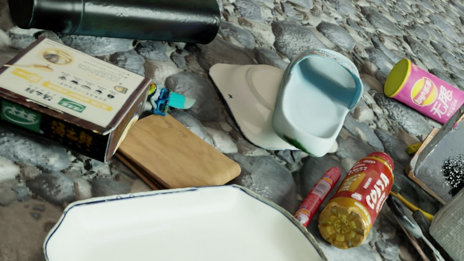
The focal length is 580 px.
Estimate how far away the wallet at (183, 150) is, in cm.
59.7
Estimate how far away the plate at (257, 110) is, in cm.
77.4
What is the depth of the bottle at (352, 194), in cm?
70.1
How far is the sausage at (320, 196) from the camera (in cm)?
68.2
